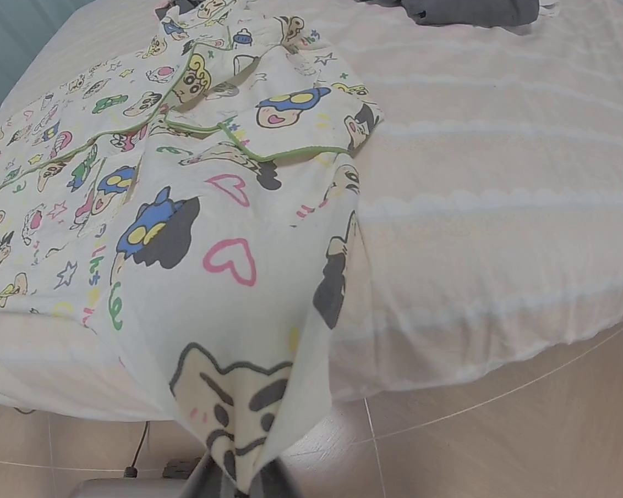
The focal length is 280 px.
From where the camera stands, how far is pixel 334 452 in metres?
0.47

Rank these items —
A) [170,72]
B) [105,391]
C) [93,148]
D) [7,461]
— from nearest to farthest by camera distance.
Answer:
[105,391] → [93,148] → [170,72] → [7,461]

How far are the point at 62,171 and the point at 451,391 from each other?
2.368 feet

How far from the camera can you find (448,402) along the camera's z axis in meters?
0.51

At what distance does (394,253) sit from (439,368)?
3.94 inches

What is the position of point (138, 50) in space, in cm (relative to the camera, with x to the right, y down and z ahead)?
(-24.8, -33.1, 35.5)

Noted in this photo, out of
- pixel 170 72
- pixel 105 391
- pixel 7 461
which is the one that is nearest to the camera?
pixel 105 391

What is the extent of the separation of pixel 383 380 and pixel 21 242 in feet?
1.16

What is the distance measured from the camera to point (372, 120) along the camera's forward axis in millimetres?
233

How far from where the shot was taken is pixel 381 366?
192 mm

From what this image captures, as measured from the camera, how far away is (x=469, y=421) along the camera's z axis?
0.48 meters

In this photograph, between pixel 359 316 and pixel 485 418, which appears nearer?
pixel 359 316

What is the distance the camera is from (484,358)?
0.709 ft

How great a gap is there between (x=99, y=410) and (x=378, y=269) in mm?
257

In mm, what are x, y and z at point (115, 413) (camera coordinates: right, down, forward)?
(-165, 142, 181)

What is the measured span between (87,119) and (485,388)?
2.659 feet

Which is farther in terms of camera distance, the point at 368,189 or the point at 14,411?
the point at 14,411

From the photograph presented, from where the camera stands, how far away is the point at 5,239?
193 millimetres

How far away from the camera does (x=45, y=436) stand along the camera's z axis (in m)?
0.43

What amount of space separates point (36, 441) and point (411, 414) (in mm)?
958

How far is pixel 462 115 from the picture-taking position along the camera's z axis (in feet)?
0.82

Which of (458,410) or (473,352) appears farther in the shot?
(458,410)

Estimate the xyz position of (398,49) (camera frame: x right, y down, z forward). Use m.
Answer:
(0.111, -0.230, 0.307)
